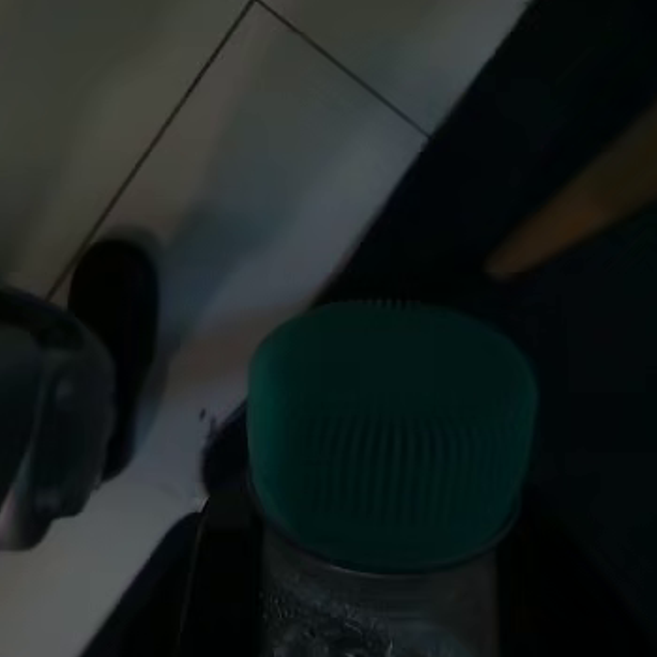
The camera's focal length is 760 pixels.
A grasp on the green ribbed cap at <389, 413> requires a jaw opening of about 3.0 centimeters.
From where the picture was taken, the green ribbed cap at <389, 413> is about 7.7 centimeters away.
